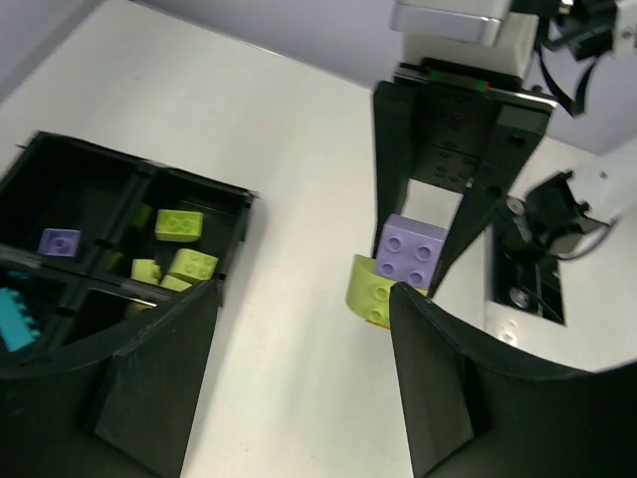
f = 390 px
With x increasing to the right across the image, is the x-coordinate of the purple brick at pixel (410, 246) greater than that of the lime green curved brick at pixel (177, 226)?
[a] yes
[b] no
=> [a]
Suppose a coordinate system puts the lime green curved brick at pixel (177, 226) at a lower x than the purple brick at pixel (410, 246). Toward which image side, left or right, does x increase?
[a] left
[b] right
=> [b]
In the OpenGL convention, where the camera looks down the negative z axis, which object has the more negative z value, the lime green curved brick at pixel (177, 226) or the purple brick at pixel (410, 246)?
[a] the purple brick
[b] the lime green curved brick
=> [b]
